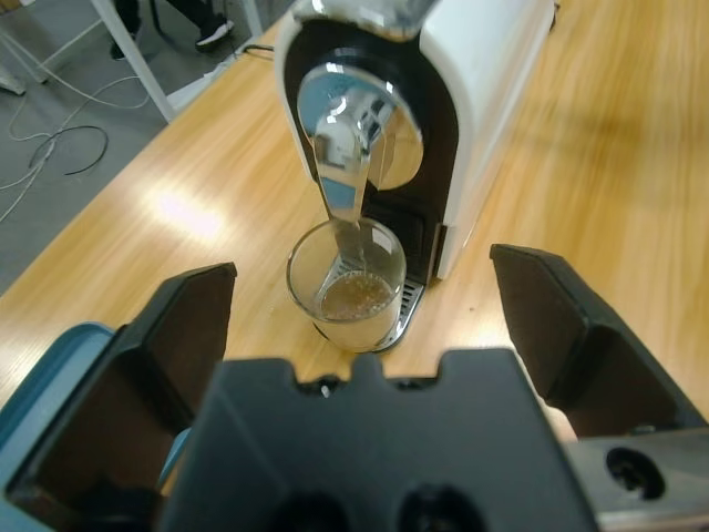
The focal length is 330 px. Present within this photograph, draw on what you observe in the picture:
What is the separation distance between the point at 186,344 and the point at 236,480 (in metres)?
0.056

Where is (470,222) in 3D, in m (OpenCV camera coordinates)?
(0.091, -0.055, 0.278)

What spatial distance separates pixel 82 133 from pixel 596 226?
2289 mm

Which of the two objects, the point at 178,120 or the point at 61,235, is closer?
the point at 61,235

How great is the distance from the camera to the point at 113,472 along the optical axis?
0.066m

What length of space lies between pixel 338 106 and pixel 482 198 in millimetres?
192

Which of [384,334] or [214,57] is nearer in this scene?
[384,334]

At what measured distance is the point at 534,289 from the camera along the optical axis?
9.6cm

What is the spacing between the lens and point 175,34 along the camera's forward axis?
199.9 centimetres

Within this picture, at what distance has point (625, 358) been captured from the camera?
0.070 metres

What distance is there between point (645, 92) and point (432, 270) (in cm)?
37.9

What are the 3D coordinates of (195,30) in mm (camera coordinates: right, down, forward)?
(-1025, -1583, 1996)

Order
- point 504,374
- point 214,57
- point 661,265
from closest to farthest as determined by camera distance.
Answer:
point 504,374 → point 661,265 → point 214,57

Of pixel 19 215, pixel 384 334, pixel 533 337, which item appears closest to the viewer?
pixel 533 337

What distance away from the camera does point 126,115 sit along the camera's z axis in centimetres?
170.3

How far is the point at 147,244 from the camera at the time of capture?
1.163 feet

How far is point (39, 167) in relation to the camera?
5.234 ft

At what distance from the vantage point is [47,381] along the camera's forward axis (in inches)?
11.46

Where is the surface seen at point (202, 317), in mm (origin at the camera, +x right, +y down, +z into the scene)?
(-48, 9, 98)

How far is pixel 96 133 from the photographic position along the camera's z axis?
1663mm

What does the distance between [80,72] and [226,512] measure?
289.2cm

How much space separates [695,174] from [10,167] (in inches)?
101.23

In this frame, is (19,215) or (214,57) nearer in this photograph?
(19,215)
